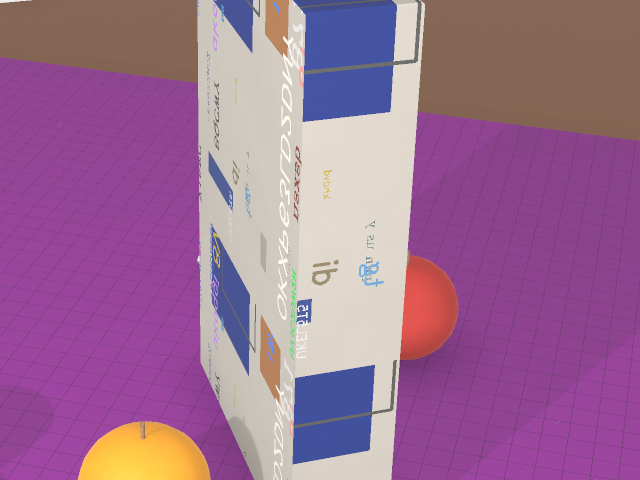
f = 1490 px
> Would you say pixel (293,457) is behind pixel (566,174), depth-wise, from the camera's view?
no
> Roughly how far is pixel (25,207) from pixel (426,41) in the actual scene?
245 cm
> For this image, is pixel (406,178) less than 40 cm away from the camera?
no
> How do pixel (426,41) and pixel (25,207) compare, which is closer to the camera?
pixel (25,207)
